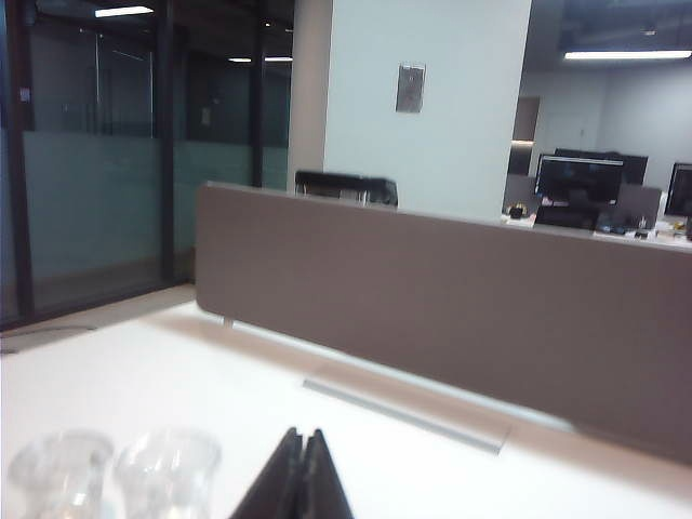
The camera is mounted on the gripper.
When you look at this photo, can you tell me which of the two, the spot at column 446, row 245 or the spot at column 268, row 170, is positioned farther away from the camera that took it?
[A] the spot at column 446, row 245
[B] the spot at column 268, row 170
B
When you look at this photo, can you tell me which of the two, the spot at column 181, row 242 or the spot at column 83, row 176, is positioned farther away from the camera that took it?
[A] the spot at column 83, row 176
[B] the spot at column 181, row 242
B
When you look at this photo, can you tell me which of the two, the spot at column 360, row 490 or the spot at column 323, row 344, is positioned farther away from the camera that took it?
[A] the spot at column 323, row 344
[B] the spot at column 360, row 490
A
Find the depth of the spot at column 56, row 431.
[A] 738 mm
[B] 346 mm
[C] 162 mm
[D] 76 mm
A
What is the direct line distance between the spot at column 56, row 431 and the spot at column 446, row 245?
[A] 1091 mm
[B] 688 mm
B
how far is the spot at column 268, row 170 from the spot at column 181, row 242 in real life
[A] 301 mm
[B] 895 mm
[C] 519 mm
B
